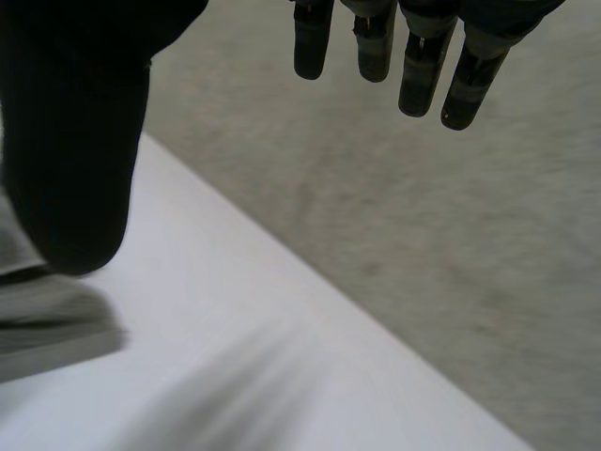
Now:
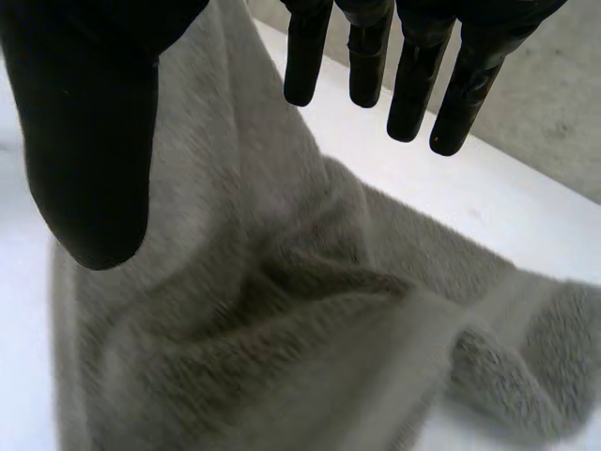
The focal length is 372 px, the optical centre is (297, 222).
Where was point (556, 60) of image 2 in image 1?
[366, 207]
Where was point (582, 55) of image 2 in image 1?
[384, 208]
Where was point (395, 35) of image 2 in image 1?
[240, 155]
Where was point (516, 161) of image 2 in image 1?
[334, 290]
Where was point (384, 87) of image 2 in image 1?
[227, 200]
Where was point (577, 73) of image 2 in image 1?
[381, 222]
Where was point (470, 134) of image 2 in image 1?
[299, 258]
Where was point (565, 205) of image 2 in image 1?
[366, 342]
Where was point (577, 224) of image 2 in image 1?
[371, 364]
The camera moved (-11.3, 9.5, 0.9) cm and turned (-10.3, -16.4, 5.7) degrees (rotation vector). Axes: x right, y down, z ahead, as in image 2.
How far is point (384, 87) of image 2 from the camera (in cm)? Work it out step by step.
Match in image 1: (227, 200)
Lens distortion: small
With the camera's turn undone = (227, 200) rotated by (10.3, 16.4, -5.7) degrees = (329, 134)
Parallax in x = 329 - 384 = -55 px
Pixels from centre = 329 - 297 = 32 px
Depth = (focal length · move right - pixels from centre · move ahead) / parallax = (372 · (-11.3) - 32 · 0.9) / (-55) = (-4203.6 - 28.8) / (-55) = -4232.4 / (-55) = 77.0 cm
